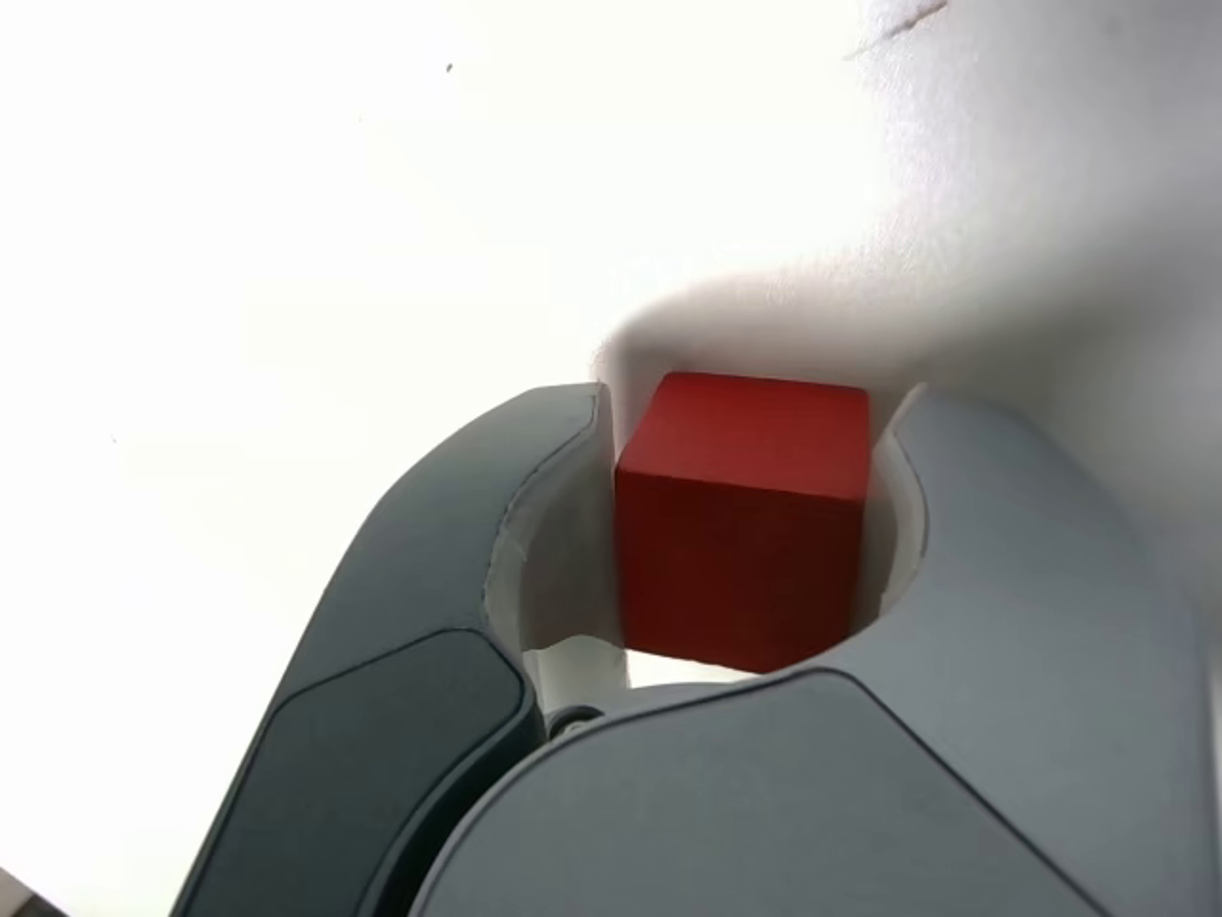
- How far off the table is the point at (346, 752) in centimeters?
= 10.3
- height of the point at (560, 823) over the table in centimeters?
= 10.7
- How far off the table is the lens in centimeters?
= 13.7
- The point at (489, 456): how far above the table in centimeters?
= 5.9
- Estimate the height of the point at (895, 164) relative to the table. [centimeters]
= 0.0
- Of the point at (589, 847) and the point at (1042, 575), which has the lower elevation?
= point at (1042, 575)
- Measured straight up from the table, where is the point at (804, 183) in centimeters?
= 0.0
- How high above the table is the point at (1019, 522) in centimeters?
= 6.5
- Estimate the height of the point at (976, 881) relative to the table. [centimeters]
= 10.5
